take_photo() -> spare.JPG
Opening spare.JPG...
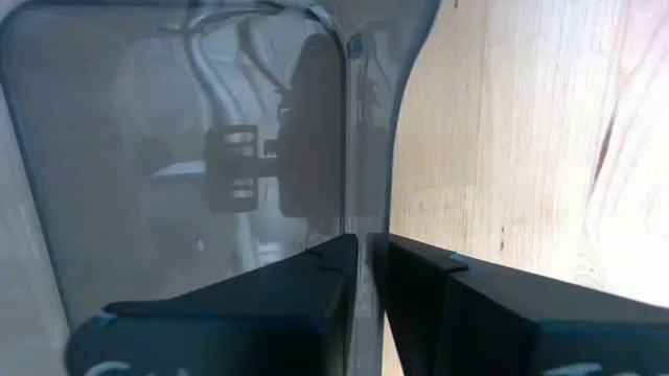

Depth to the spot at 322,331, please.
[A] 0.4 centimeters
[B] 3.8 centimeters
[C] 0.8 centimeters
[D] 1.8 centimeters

[B] 3.8 centimeters

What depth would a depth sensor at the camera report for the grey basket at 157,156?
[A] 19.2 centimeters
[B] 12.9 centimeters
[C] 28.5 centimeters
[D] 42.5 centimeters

[B] 12.9 centimeters

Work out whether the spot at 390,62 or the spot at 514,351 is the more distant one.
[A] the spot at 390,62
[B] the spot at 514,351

[A] the spot at 390,62

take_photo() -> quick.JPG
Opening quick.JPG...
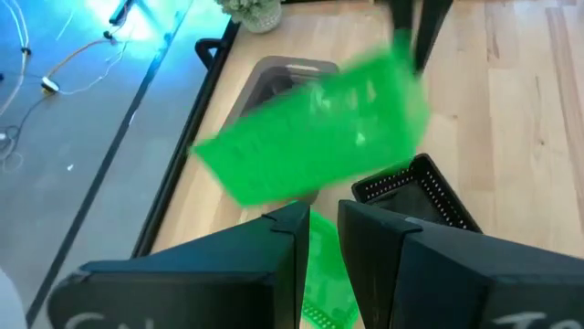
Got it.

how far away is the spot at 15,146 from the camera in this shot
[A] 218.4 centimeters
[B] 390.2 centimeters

[A] 218.4 centimeters

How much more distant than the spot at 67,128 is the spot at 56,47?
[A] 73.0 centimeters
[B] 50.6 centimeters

[B] 50.6 centimeters

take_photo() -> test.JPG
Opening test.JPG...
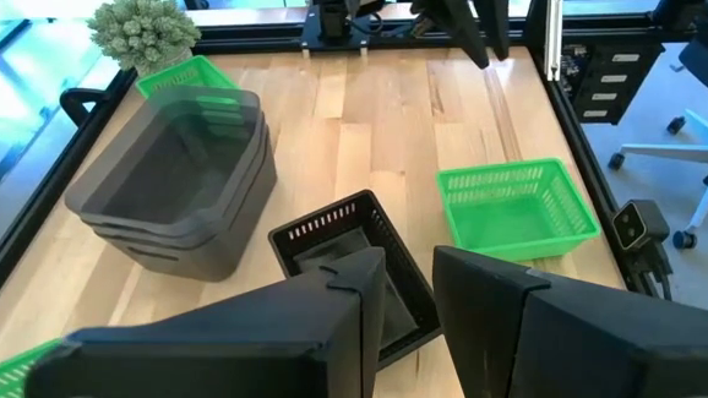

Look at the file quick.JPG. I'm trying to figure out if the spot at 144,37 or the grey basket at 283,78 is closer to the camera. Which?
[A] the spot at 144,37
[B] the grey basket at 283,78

[B] the grey basket at 283,78

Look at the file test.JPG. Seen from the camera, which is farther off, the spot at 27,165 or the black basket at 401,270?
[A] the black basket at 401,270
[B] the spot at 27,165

[B] the spot at 27,165

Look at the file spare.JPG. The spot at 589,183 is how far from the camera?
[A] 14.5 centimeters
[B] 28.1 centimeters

[A] 14.5 centimeters

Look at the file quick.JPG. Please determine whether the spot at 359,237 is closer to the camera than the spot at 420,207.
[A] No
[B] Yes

[B] Yes

